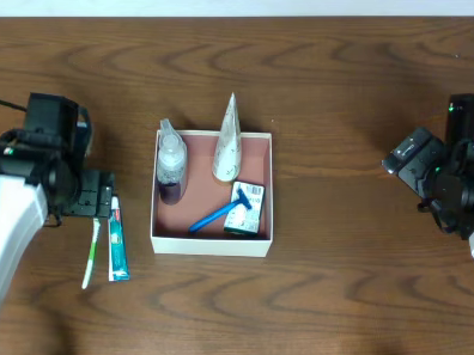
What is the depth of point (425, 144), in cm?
68.7
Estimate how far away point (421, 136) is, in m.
0.687
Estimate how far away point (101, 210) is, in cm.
75.3
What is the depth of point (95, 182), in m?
0.735
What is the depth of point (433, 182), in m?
0.629
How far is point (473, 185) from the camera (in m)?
0.503
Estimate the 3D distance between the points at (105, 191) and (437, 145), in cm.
42.9
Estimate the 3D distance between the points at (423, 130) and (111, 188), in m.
0.411
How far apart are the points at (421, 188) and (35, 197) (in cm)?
46.2
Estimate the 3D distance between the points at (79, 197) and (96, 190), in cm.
2.4
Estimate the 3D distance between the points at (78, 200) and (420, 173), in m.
0.439
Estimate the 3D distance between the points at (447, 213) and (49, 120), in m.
0.490
